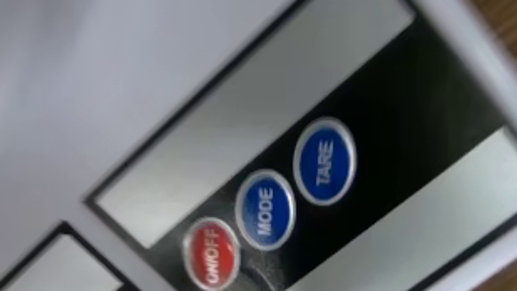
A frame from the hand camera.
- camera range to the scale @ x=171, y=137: 4 in
